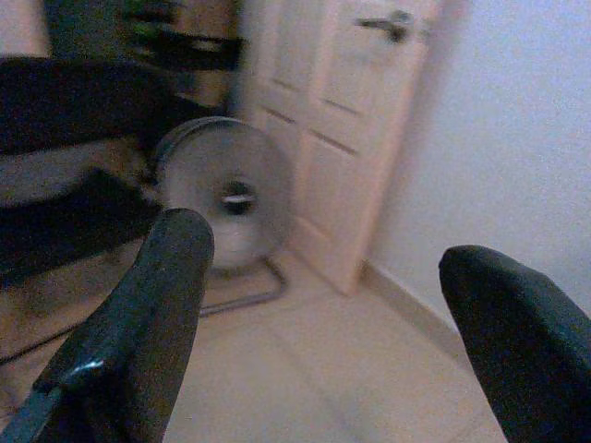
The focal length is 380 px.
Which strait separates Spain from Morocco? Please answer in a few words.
The Strait of Gibraltar
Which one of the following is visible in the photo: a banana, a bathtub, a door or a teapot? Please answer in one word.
Door
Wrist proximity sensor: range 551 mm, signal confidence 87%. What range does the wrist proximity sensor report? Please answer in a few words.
551 mm
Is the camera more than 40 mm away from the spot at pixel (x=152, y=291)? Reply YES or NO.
YES.
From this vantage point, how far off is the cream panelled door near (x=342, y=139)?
Around 1143 mm.
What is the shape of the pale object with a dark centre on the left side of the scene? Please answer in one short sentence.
It is round, like a disc.
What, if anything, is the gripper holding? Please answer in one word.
Nothing
